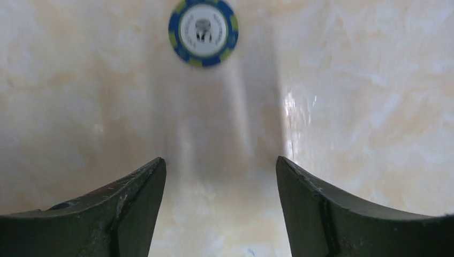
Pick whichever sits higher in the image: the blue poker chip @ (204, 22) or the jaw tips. The blue poker chip @ (204, 22)
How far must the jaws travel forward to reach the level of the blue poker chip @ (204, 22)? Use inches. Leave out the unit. 2.0
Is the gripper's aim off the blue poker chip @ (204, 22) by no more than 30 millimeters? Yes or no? No
